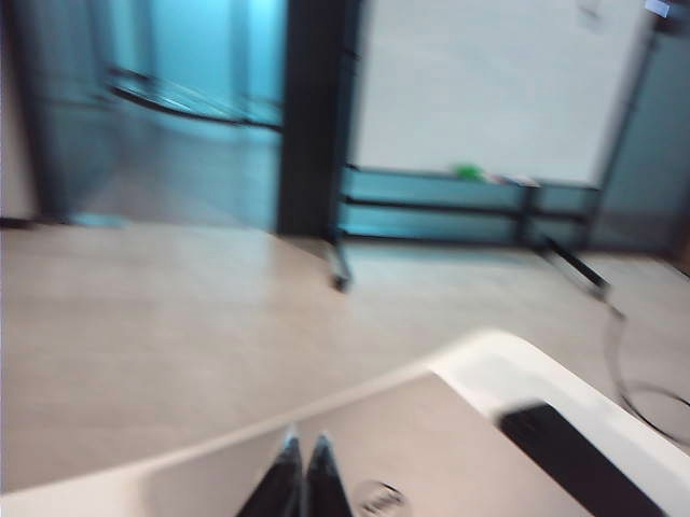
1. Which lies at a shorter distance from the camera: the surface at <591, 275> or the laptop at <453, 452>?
The laptop at <453, 452>.
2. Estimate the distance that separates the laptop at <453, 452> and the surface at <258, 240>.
Approximately 2.07 metres.
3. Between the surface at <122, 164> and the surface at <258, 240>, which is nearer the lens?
The surface at <258, 240>.
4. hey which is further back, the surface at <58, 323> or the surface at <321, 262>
The surface at <321, 262>.
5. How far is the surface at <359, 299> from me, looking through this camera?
Approximately 2.07 metres.
